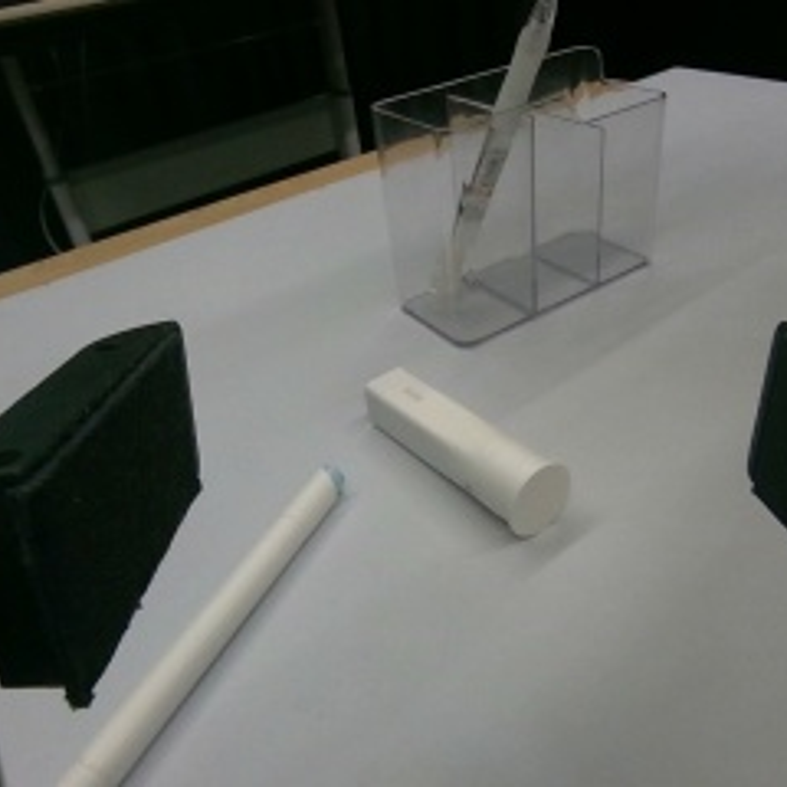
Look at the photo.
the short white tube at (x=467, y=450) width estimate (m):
0.023
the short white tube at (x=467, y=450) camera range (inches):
9.7
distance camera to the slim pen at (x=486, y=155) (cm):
28.7
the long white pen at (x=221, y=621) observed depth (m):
0.212
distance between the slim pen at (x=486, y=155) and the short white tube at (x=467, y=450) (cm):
12.4
